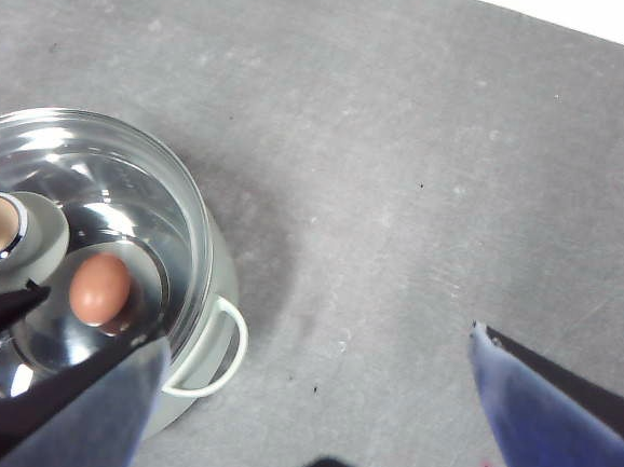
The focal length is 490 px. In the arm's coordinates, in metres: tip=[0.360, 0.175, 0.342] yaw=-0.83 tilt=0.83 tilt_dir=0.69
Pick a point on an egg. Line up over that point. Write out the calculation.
Egg: pixel (99, 288)
Where the gripper would land: (294, 433)
Offset right in the image ≈ -0.157 m
Offset up in the image ≈ 0.097 m
Image right, in the arm's axes = (cos(yaw), sin(yaw)) = (cos(-0.83), sin(-0.83)) = (0.675, -0.738)
Image up, in the arm's axes = (-sin(yaw), cos(yaw)) = (0.738, 0.675)
Move = offset right · image right + offset up · image up = -0.157 · (0.675, -0.738) + 0.097 · (0.738, 0.675) = (-0.034, 0.181) m
New position = tip + move = (0.360, 0.175) + (-0.034, 0.181) = (0.326, 0.356) m
Distance to move = √((-0.034)² + 0.181²) = 0.184 m
Lined up to begin with (within 0.02 m)? 0.184 ≥ 0.02, so no
